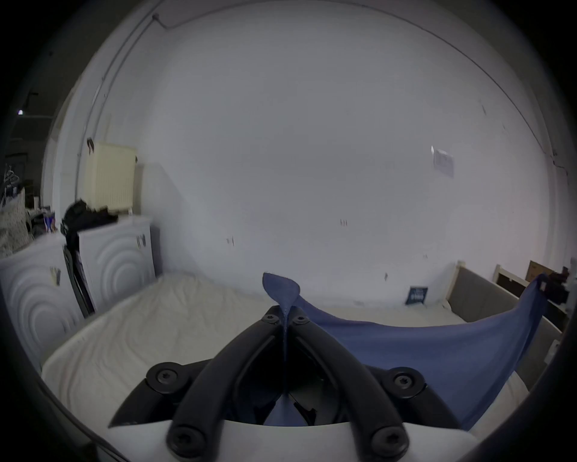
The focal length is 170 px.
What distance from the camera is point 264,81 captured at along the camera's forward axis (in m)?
0.801

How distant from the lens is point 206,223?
1012 millimetres

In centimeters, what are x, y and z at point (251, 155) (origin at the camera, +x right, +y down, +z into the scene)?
(-21.2, -44.2, 90.7)

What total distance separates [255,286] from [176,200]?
0.806 metres

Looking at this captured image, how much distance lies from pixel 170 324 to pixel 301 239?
0.784 meters

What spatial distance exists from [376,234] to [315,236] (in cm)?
35.8

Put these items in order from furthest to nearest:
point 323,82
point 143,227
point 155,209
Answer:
point 155,209 → point 143,227 → point 323,82

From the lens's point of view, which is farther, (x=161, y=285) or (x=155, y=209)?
(x=155, y=209)

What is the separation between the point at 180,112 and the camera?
88.8 centimetres

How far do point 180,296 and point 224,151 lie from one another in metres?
0.860

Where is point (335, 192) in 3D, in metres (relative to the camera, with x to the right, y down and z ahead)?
(0.254, -0.216, 0.896)

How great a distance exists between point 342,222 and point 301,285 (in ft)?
1.461

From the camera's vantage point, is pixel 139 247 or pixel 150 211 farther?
pixel 150 211

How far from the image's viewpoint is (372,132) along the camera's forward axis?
805 millimetres

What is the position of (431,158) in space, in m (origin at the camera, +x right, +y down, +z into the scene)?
(0.911, -0.469, 0.778)

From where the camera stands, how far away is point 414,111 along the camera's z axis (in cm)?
72.8

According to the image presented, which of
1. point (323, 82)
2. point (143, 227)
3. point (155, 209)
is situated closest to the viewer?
point (323, 82)

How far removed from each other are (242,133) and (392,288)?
53.21 inches

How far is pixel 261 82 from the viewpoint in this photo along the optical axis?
802mm

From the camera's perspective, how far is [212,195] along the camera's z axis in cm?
97.6

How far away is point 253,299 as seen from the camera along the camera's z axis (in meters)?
0.873

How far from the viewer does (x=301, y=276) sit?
0.994 m

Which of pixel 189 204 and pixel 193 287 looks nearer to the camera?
pixel 193 287
